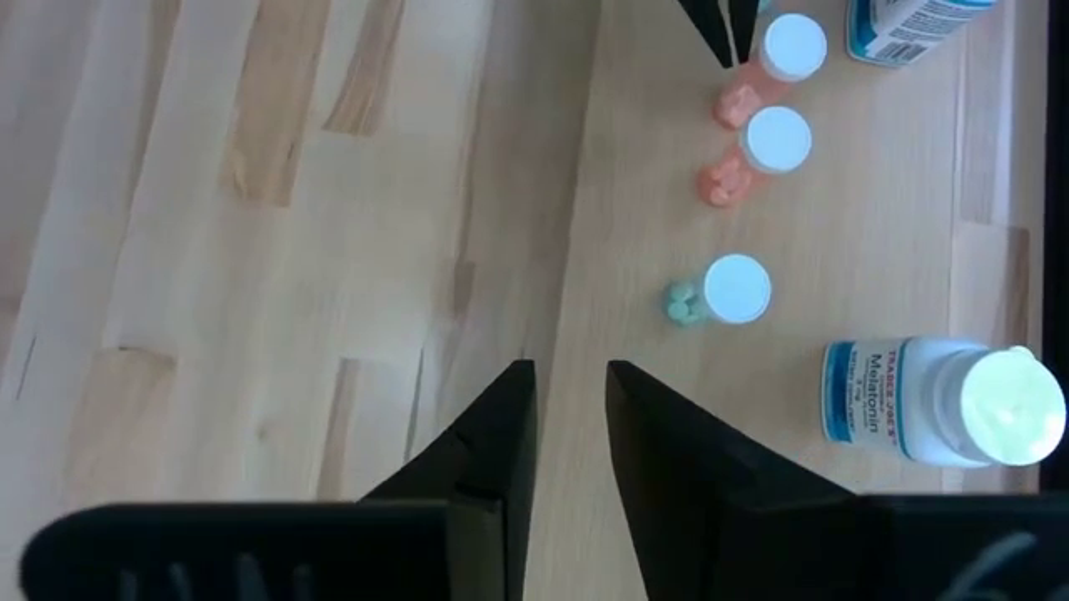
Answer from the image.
Do you know how wide the white cap at (x=737, y=291) is?
(A) 5.6 cm (B) 8.3 cm (C) 2.6 cm (D) 3.8 cm
=> (C)
Looking at this photo, what's the depth of the white cap at (x=737, y=291)?
(A) 37.2 cm (B) 120.9 cm (C) 20.6 cm (D) 67.1 cm
=> (C)
